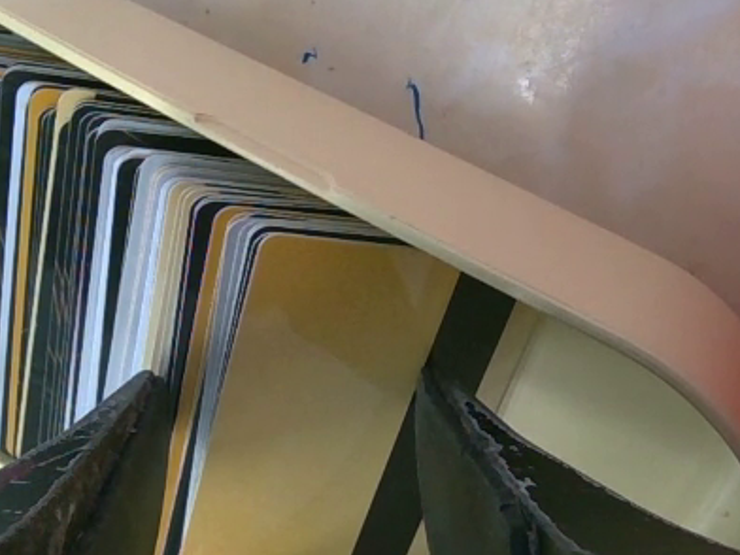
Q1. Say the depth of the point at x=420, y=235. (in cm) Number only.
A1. 11.3

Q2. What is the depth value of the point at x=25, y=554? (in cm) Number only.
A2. 6.9

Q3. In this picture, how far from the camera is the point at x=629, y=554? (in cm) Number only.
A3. 7.2

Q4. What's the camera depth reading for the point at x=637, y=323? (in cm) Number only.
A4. 11.2

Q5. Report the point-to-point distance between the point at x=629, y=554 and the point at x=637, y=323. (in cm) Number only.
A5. 4.6

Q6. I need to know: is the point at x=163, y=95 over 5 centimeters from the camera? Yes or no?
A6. yes

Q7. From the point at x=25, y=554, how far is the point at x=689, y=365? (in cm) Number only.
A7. 8.3

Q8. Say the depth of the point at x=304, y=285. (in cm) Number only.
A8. 13.1

